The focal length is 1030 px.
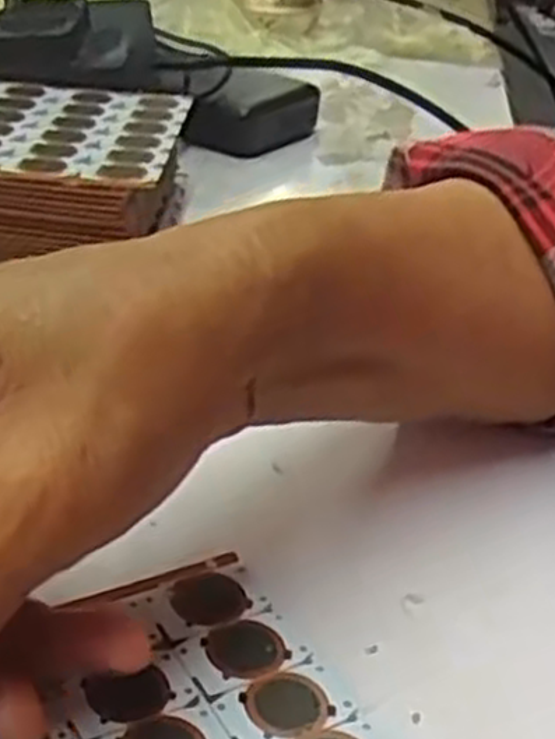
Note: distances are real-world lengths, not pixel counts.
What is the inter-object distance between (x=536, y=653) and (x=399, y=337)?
0.277 feet

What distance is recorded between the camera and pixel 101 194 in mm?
377

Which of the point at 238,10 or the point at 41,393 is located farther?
the point at 238,10

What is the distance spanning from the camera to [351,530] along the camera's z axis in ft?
0.94

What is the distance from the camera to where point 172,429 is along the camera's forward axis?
0.643ft

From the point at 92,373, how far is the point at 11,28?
1.133ft

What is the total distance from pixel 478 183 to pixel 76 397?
16.3 centimetres

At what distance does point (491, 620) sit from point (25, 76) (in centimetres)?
33.3

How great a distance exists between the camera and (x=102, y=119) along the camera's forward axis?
43.8 cm

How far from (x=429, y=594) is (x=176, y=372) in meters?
0.11

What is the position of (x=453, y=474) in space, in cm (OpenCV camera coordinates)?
(5.3, 3.2, 31.7)

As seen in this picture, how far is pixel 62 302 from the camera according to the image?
18.8 centimetres

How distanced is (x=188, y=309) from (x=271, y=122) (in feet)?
1.21

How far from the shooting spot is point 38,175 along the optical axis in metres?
0.38

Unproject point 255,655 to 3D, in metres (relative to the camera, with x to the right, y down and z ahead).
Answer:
(-0.005, 0.066, 0.234)

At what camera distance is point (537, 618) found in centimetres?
26.4

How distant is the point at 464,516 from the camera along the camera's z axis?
301mm

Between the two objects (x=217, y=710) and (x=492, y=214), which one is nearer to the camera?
(x=217, y=710)

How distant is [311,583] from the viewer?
0.26 m

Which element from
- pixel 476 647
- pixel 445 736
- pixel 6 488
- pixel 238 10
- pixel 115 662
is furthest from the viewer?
pixel 238 10

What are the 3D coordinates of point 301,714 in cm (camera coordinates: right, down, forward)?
(0.5, 7.6, 22.0)

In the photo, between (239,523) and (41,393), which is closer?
(41,393)

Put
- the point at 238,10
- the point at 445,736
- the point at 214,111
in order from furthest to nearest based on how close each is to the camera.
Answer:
the point at 238,10 → the point at 214,111 → the point at 445,736
